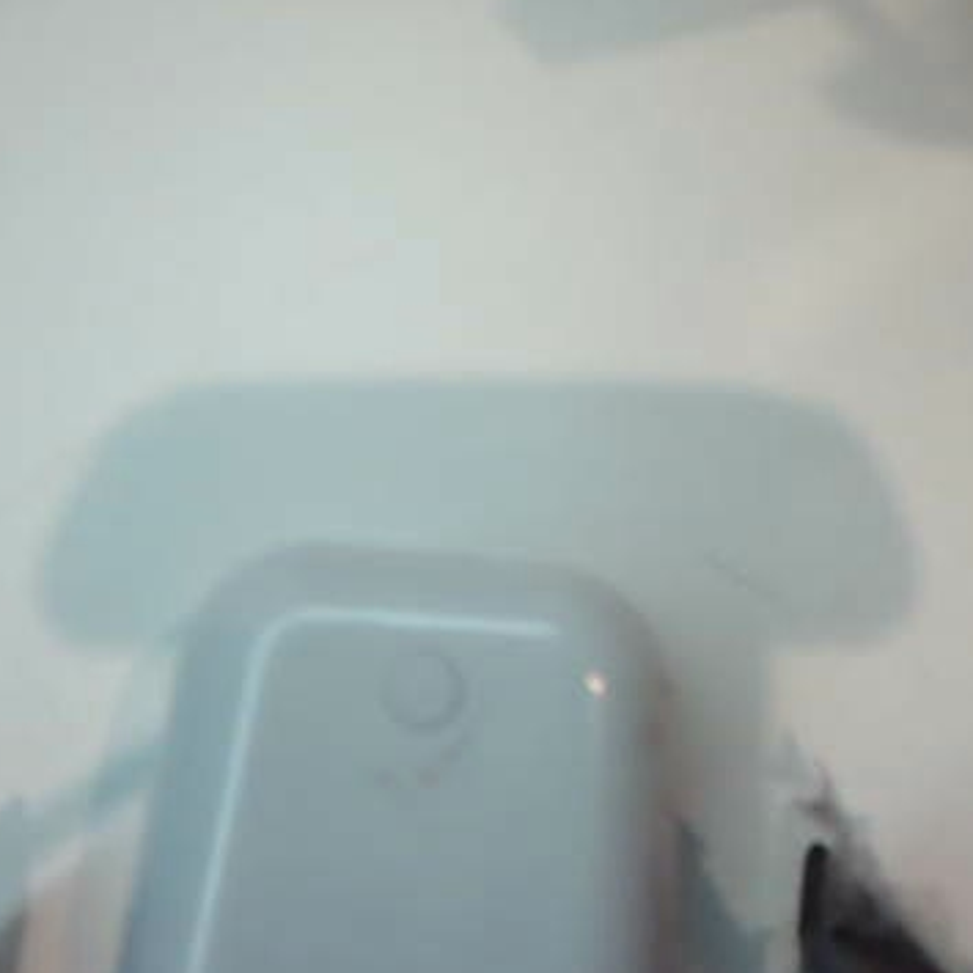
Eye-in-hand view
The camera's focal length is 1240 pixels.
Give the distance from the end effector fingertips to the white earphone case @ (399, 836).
0.004 metres
